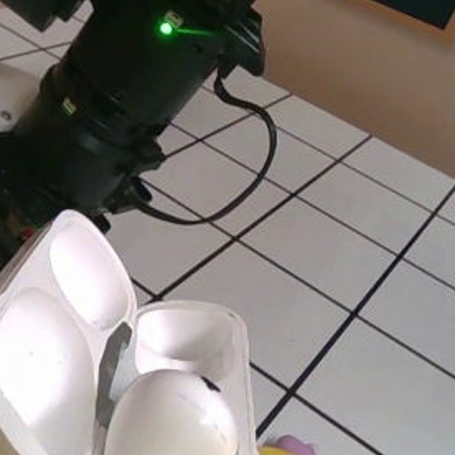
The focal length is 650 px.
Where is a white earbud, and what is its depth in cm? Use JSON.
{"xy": [172, 444], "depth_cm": 7.1}
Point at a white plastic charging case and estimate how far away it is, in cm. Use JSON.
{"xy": [32, 366], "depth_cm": 7.8}
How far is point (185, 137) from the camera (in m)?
0.590
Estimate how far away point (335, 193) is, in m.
0.573
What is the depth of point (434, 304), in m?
0.482
